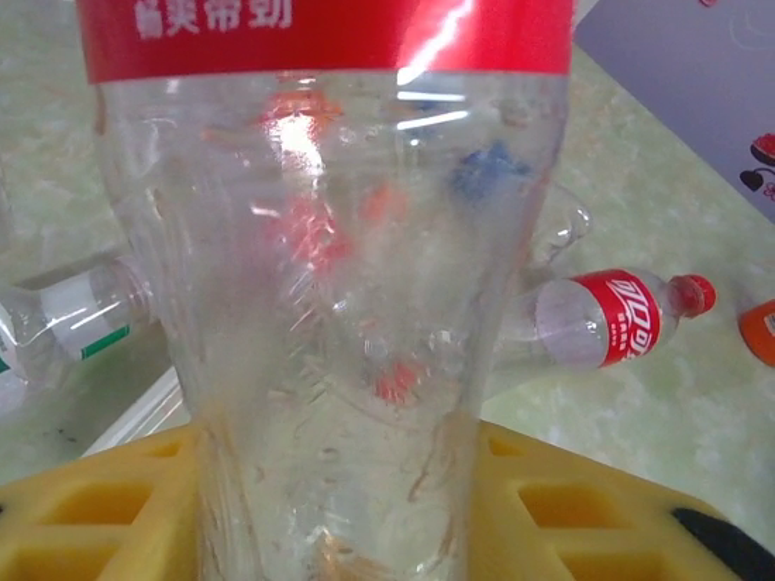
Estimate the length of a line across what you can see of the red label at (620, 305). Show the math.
True size ≈ 5.7 cm
Opposite edges: (609, 270), (636, 356)
Size in the image = sqrt((636 - 609)^2 + (356 - 270)^2) = 90 px
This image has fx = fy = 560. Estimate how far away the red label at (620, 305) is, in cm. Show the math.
Depth = focal length * true size / size in the image = 560 * 5.7 / 90 = 35.5 cm
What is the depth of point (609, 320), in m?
0.340
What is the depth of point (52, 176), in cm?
35.5
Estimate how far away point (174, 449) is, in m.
0.080
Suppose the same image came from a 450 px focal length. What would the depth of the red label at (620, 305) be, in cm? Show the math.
Depth = focal length * true size / size in the image = 450 * 5.7 / 90 = 28.5 cm
